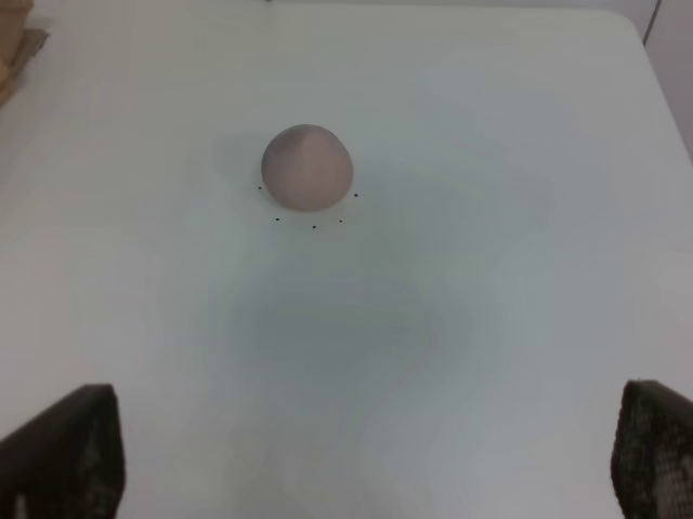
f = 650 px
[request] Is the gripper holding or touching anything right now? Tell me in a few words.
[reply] Nothing, it's empty
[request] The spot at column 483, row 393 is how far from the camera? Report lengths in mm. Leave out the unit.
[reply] 401
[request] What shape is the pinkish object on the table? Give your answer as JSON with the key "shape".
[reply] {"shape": "round"}
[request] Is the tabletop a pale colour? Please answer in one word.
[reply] Yes
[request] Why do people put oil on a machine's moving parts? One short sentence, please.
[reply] Oil reduces friction and wear between the moving parts.
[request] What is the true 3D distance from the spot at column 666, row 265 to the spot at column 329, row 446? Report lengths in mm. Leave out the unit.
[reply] 272
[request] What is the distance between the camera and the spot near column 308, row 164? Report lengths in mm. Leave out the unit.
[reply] 461
